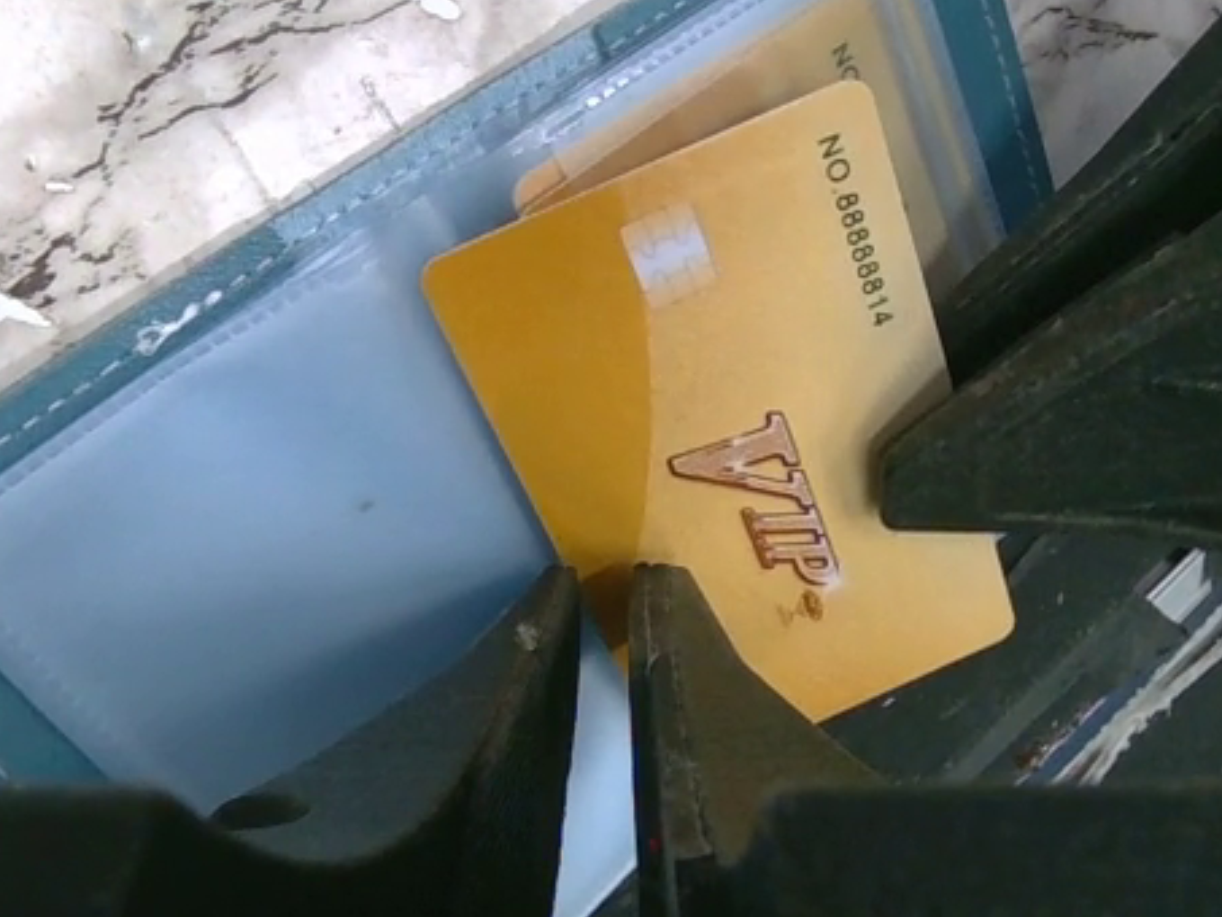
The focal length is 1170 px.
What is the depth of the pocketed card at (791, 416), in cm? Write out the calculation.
True size ~ 5.3 cm
Endpoints: (542, 522), (940, 353)
Apparent size = sqrt((940 - 542)**2 + (522 - 353)**2) = 432 px
Distance from the camera = focal length * true size / apparent size = 1170 * 5.3 / 432 = 14.4 cm
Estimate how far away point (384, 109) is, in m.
0.128
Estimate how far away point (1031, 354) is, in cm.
13.3
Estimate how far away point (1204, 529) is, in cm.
14.0
